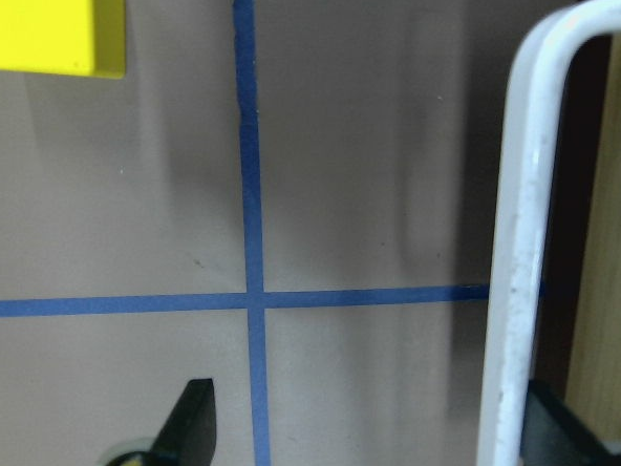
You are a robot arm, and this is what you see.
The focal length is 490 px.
The actual distance between pixel column 22, row 167 and pixel column 262, row 429 is close to 20.1 centimeters.
Looking through the camera, pixel column 262, row 429 is about 30.0 centimeters away.
As the crow flies, pixel column 108, row 141 to pixel column 231, row 450 is 19.7 centimeters.
